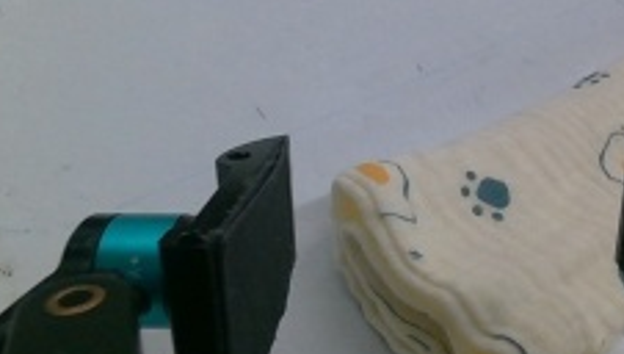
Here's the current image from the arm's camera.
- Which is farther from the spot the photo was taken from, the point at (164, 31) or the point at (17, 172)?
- The point at (164, 31), I'd say.
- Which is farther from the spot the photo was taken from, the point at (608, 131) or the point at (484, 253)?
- The point at (608, 131), I'd say.
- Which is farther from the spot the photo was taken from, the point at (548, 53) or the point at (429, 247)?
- The point at (548, 53), I'd say.
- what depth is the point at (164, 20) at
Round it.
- I'd estimate 22 cm.
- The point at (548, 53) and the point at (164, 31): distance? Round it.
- Roughly 15 cm.
